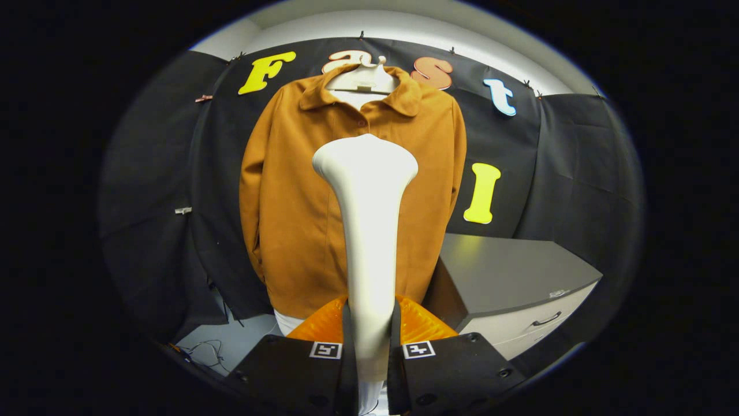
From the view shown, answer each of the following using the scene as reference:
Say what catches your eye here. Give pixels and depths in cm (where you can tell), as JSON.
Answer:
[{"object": "jacket", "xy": [294, 219], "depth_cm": 32.2}, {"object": "garment steamer", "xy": [367, 231], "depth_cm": 11.9}, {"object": "pale hanger", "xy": [364, 78]}]

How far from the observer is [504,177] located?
0.74m

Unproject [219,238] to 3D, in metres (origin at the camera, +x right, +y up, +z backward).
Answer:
(-0.809, -0.138, -0.735)

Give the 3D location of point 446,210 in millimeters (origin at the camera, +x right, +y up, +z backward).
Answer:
(130, 11, -323)

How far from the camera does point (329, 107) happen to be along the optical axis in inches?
10.99

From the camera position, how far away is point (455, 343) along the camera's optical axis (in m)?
0.06

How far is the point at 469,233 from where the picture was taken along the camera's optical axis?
0.81 m

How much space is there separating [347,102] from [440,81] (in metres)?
0.66

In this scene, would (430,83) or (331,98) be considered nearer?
(331,98)

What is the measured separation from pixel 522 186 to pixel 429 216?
0.81 meters

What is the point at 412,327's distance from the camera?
89 millimetres

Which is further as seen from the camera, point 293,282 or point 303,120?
point 293,282

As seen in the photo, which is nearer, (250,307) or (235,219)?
(235,219)

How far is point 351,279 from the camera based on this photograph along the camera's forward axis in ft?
0.39

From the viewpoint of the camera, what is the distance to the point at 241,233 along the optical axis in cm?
72.2

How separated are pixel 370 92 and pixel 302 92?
5.50 inches

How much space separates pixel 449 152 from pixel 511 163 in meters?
0.69

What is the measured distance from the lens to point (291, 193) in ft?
1.02
